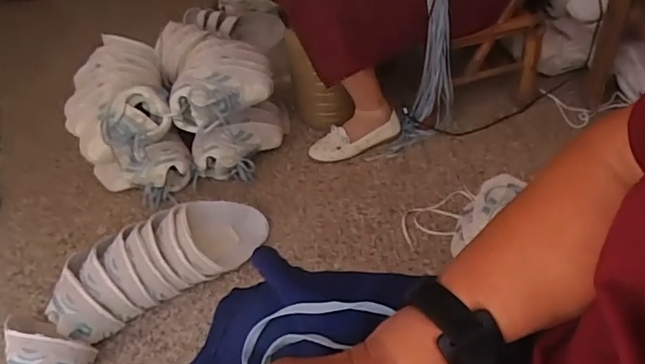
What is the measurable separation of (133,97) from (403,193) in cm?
61.9

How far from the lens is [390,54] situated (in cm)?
120.5

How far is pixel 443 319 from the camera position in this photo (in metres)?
0.30

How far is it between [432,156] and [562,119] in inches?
13.23

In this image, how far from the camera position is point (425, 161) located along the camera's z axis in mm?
1204

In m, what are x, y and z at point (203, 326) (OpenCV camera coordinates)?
(-0.221, 0.270, 0.955)

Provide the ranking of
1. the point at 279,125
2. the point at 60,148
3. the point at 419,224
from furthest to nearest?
1. the point at 60,148
2. the point at 279,125
3. the point at 419,224

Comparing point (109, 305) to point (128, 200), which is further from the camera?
point (128, 200)

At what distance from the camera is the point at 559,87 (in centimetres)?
126.8

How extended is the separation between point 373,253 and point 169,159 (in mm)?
506

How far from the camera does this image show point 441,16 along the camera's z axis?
3.417 ft

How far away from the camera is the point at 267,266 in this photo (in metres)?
0.46

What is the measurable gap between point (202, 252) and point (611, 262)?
32.26 inches

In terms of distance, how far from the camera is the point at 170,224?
0.98m

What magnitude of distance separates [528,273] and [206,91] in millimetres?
925

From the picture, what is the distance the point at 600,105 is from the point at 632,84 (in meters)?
0.09

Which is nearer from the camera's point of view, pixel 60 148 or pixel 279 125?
pixel 279 125

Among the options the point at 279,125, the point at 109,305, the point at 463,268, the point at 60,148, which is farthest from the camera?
the point at 60,148

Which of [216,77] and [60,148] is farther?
[60,148]

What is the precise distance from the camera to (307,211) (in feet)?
3.74

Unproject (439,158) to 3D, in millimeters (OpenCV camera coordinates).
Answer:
(274, -54, 1203)

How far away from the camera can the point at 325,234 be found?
3.563 ft

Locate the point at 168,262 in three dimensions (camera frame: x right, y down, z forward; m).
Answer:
(-0.287, 0.151, 0.955)
